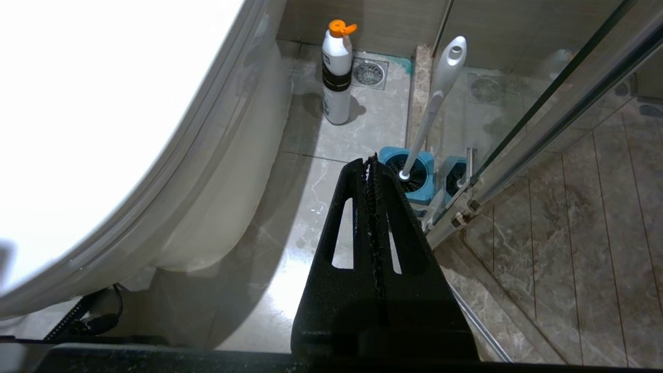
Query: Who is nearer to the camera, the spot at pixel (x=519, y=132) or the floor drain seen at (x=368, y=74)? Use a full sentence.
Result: Of the spot at pixel (x=519, y=132) and the floor drain seen at (x=368, y=74), the lower depth value goes to the spot at pixel (x=519, y=132).
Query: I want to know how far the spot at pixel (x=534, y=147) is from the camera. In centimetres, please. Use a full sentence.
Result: The distance from the camera to the spot at pixel (x=534, y=147) is 26.5 cm.
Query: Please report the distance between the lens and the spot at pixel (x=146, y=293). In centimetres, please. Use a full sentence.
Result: From where the picture was taken, the spot at pixel (x=146, y=293) is about 58.2 cm away.
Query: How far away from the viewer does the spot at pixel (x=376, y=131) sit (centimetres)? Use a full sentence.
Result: The photo places the spot at pixel (x=376, y=131) at a depth of 75.6 cm.
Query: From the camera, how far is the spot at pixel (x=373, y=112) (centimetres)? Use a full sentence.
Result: The camera depth at the spot at pixel (x=373, y=112) is 77.7 cm.
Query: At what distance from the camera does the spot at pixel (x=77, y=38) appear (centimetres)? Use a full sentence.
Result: The photo places the spot at pixel (x=77, y=38) at a depth of 32.0 cm.
